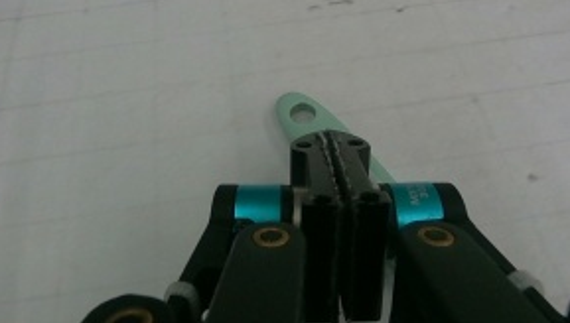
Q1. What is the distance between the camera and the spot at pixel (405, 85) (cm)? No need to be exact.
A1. 13 cm

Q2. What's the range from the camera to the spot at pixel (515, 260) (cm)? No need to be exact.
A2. 10 cm

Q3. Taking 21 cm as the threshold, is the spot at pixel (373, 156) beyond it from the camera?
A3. no

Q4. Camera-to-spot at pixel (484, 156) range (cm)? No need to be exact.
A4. 12 cm

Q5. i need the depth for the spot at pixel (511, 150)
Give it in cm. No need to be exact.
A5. 12 cm

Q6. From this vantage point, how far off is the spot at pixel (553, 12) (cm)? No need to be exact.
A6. 14 cm

